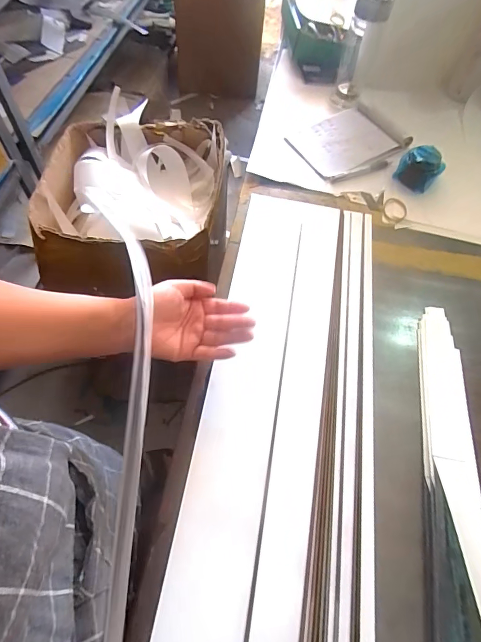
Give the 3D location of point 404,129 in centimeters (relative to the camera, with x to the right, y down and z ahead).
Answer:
(32.6, -38.2, 77.3)

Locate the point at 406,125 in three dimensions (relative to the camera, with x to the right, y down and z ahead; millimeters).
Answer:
(333, -392, 777)

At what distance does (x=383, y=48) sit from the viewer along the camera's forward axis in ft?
2.457

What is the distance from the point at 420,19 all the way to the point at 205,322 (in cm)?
70.8

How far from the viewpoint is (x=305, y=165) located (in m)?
0.723

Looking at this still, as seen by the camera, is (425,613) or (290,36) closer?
(425,613)

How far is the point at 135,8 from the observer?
2.281 m

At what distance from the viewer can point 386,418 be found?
482mm

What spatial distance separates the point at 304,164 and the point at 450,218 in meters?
0.272

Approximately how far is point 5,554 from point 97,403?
1.183 metres

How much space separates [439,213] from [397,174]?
102 millimetres

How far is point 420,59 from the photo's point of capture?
0.773 metres

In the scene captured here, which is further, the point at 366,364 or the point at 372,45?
the point at 372,45

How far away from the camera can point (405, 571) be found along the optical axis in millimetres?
401

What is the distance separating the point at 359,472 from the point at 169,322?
282 millimetres

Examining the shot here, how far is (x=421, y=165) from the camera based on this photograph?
666mm

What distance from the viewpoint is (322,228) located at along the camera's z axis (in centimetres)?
64.6

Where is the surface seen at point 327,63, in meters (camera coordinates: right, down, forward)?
(0.189, -0.558, 0.842)

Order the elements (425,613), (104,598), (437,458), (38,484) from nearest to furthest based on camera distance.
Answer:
(38,484) → (104,598) → (425,613) → (437,458)

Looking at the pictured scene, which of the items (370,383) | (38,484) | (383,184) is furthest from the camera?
(383,184)

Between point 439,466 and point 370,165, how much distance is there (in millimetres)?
537

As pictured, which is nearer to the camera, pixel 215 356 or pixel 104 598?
pixel 104 598

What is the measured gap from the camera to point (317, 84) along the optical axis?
855 millimetres
